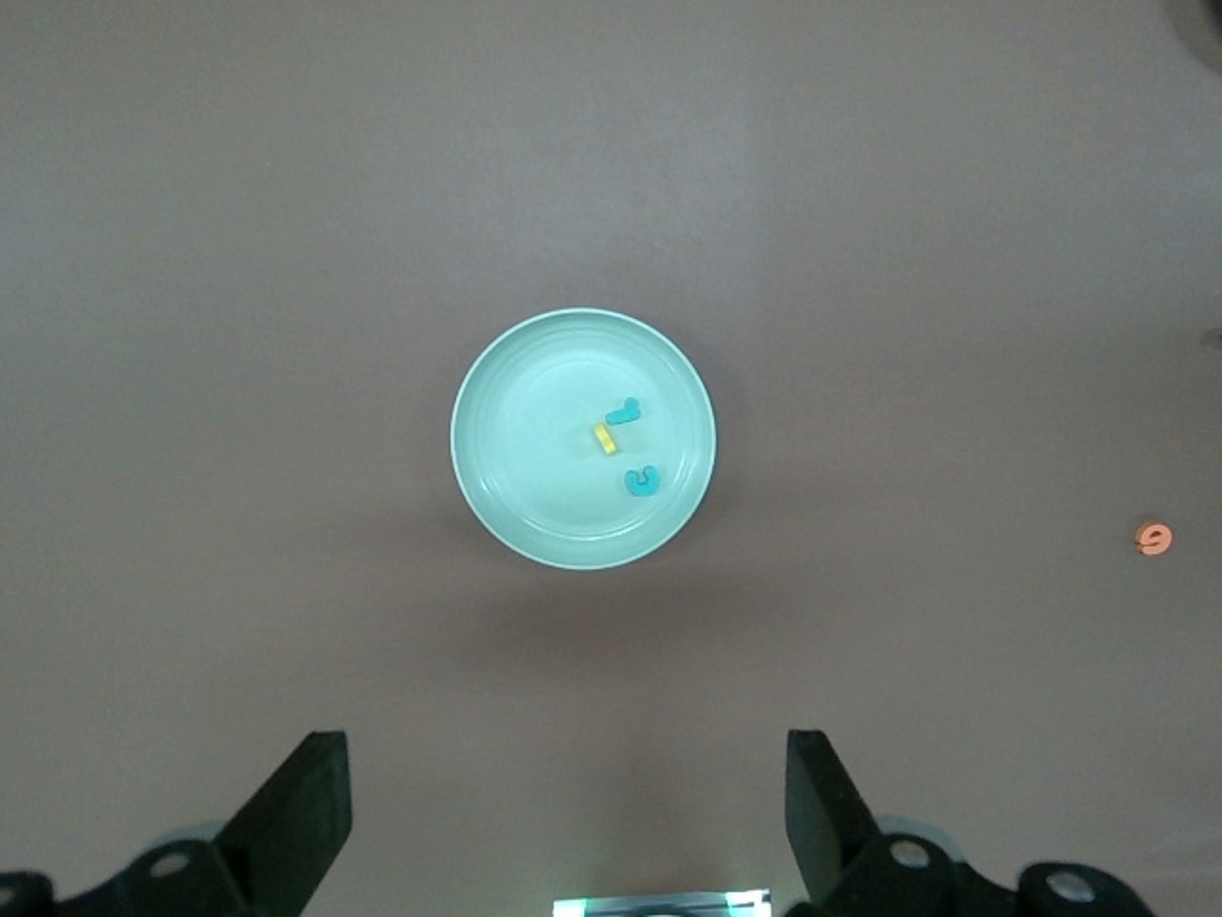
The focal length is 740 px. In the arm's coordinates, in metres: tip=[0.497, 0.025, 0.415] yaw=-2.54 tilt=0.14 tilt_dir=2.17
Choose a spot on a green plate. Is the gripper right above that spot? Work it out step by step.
Green plate: at (526, 438)
Where the gripper would land: (603, 428)
Error right in the picture ≈ -0.060 m
Error up in the picture ≈ -0.008 m
Picture right, in the arm's axes = (cos(yaw), sin(yaw)) = (cos(-2.54), sin(-2.54)) = (-0.824, -0.566)
Picture up, in the arm's axes = (-sin(yaw), cos(yaw)) = (0.566, -0.824)
Move = error right * picture right + error up * picture up = -0.060 * (-0.824, -0.566) + (-0.008) * (0.566, -0.824) = (0.045, 0.041) m
Target = tip + move = (0.497, 0.025) + (0.045, 0.041) = (0.542, 0.066) m
Length of the move = sqrt(0.045^2 + 0.041^2) = 0.061 m
Lined up (within 0.02 m)? 0.061 >= 0.02, so no
